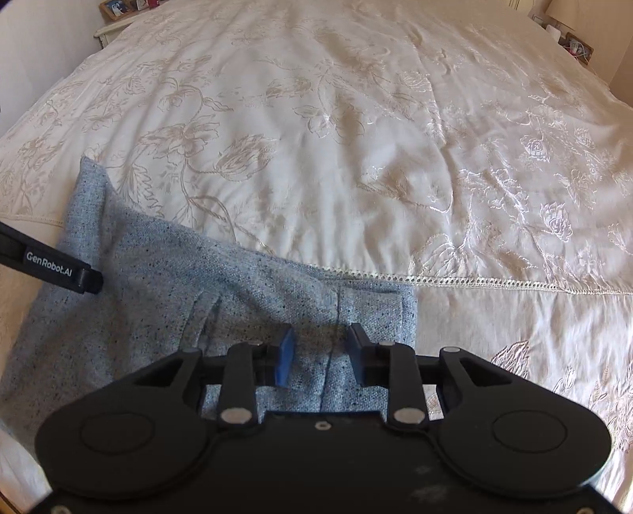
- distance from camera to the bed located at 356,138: 28.5 centimetres
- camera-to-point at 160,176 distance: 25.9 centimetres
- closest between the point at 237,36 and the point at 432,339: The point at 432,339
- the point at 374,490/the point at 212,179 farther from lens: The point at 212,179
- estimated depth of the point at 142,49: 44.4 centimetres
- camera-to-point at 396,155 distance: 27.7 centimetres
